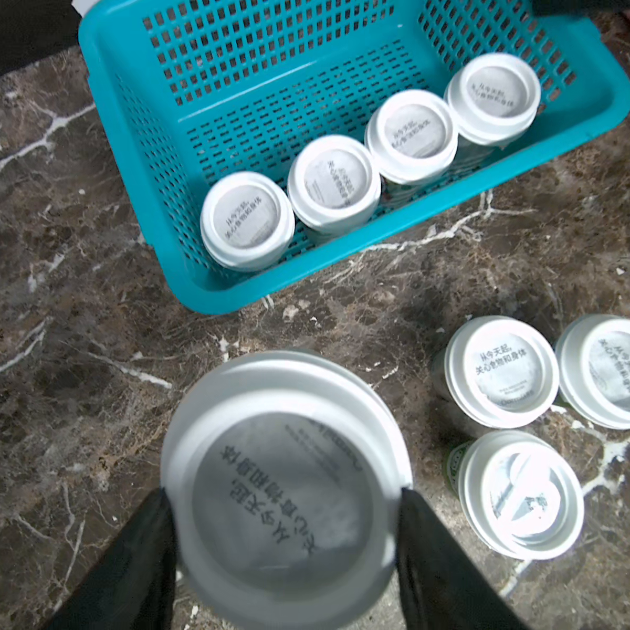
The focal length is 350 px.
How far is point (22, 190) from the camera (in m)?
0.36
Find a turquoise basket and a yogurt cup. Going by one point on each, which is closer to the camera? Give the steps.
Turquoise basket: pixel (222, 82), depth ~ 36.1 cm
Yogurt cup: pixel (285, 460), depth ~ 9.1 cm
Comparison: 9.1 < 36.1
Closer: yogurt cup
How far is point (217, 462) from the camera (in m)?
0.09
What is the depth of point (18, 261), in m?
0.35
